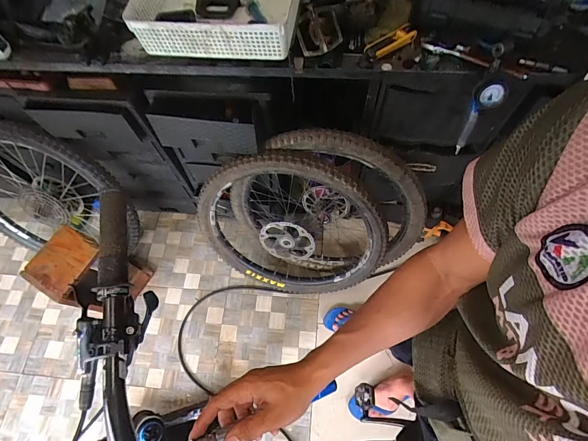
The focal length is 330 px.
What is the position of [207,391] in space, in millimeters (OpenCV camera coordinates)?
(-334, 661, 1281)

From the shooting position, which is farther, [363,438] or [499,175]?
[363,438]

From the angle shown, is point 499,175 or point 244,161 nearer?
point 499,175

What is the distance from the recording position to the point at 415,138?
978 mm

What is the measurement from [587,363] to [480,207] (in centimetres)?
16.7

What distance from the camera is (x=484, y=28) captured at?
74.2cm

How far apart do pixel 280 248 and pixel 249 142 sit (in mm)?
413

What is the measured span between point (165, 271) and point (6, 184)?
0.69 metres

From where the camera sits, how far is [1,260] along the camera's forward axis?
61.06 inches

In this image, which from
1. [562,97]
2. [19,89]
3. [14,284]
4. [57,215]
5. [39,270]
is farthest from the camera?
[14,284]

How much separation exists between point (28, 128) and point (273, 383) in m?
1.17

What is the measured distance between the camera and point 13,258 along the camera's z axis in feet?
5.08

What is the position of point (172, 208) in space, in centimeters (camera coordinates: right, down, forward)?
(-58.1, -5.9, 158.9)

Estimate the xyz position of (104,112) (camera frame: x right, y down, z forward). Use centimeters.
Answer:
(-54.6, -31.1, 95.3)

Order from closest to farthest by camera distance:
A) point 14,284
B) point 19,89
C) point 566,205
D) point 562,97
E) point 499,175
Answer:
1. point 566,205
2. point 562,97
3. point 499,175
4. point 19,89
5. point 14,284

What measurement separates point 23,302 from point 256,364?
1.08m

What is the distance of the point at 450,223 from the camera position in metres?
1.35

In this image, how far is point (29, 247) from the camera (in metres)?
1.47

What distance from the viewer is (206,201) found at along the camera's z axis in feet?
3.72

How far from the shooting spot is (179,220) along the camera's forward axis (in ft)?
5.22

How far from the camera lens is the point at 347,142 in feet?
3.04

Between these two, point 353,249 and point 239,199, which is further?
point 353,249

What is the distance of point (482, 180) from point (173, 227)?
57.12 inches
